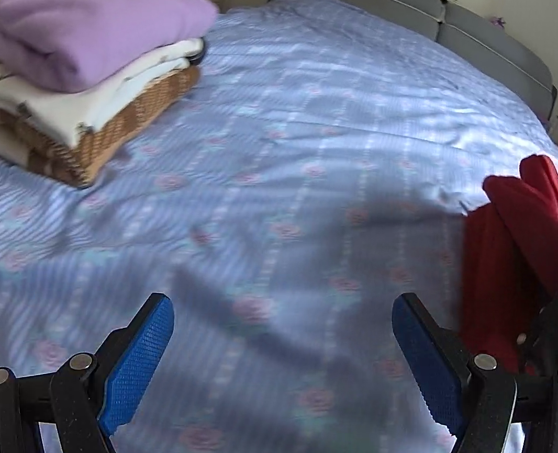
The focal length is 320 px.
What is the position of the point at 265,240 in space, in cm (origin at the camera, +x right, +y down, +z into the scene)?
(-1.0, 1.0, 23.4)

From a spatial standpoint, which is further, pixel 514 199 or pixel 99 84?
pixel 514 199

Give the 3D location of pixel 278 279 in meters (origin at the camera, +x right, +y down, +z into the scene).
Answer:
(-0.001, 0.035, 0.209)

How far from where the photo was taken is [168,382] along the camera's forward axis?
15.5 cm

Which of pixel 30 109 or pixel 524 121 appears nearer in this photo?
pixel 30 109

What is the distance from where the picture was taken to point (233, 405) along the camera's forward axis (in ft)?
0.504

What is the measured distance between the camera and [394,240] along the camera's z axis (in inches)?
10.73

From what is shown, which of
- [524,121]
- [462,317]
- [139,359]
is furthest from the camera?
[524,121]

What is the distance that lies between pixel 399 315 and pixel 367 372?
0.316 ft

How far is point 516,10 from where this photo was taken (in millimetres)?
1324

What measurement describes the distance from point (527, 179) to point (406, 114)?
294 mm

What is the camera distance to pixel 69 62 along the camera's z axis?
0.161m

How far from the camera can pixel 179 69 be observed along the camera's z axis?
1.094 feet

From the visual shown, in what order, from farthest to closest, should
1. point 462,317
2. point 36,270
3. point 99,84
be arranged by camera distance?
point 462,317 > point 99,84 > point 36,270

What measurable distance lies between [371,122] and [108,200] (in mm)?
356

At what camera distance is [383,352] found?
0.638ft

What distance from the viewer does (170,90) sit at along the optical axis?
0.327 metres

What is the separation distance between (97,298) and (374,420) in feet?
0.600

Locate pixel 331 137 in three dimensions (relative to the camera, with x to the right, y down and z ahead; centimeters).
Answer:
(6.2, -10.3, 36.3)

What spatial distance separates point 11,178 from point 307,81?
0.430 meters

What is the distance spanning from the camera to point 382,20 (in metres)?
1.352

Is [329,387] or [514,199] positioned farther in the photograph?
[514,199]

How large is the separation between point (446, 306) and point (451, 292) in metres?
0.019
